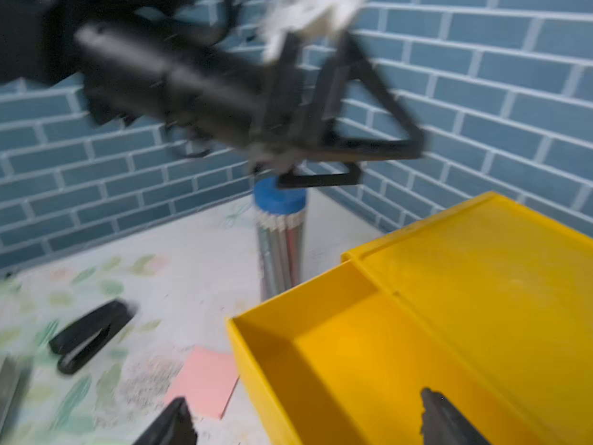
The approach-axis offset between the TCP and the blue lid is 27.9 centimetres.
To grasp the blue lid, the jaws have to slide left.
